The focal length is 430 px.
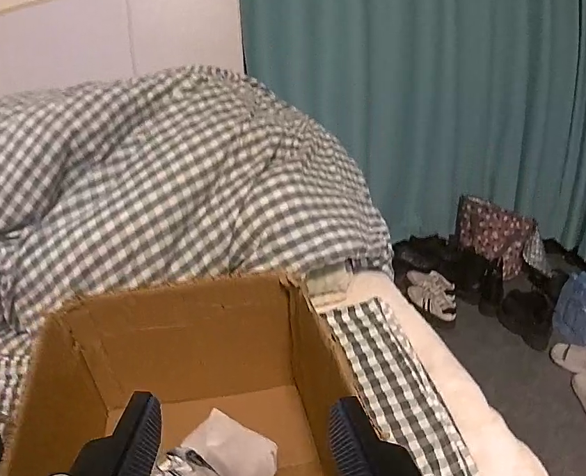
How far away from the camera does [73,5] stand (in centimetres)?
103.2

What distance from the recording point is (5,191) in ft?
1.464

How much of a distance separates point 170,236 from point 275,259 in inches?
5.11

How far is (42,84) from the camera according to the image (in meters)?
1.103

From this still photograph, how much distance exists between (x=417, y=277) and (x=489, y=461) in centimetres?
133.5

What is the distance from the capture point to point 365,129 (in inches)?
59.88

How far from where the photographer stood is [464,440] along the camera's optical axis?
351mm

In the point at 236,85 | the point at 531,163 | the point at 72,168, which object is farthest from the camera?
the point at 531,163

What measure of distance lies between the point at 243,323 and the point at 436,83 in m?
1.458

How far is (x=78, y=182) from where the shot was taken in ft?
1.654

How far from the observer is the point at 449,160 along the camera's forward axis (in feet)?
5.578

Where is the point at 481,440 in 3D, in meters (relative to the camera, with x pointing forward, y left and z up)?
(0.350, -0.186, -0.185)

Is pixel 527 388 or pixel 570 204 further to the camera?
pixel 570 204

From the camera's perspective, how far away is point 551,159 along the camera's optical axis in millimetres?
1775

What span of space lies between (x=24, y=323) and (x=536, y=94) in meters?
1.991

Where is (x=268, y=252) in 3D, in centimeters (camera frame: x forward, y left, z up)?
(52.2, 2.9, -1.8)

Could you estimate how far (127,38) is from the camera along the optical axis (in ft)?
3.701

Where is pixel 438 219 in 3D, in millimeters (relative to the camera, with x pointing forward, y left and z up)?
(1835, -643, 93)

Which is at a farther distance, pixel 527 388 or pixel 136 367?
pixel 527 388

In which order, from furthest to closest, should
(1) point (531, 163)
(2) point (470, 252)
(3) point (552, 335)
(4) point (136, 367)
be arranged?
(1) point (531, 163), (2) point (470, 252), (3) point (552, 335), (4) point (136, 367)

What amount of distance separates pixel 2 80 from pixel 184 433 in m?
1.247

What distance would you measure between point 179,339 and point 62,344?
0.359 ft

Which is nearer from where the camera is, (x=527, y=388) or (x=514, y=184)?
(x=527, y=388)
